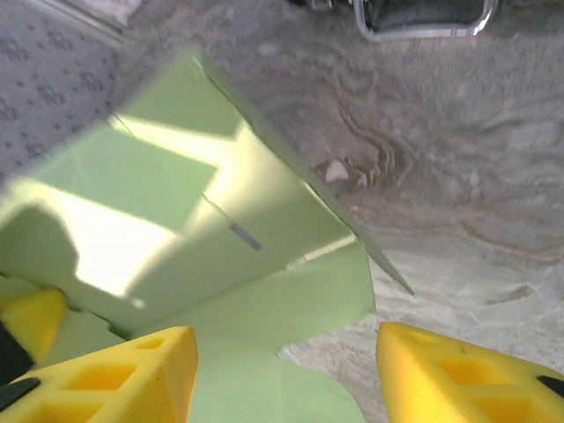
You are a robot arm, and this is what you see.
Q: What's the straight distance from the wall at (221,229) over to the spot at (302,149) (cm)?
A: 18.1
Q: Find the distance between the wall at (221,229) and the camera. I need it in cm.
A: 15.1
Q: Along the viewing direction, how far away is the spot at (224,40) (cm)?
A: 43.6
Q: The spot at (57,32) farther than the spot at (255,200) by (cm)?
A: 53.0
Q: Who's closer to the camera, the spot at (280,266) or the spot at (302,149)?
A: spot at (280,266)
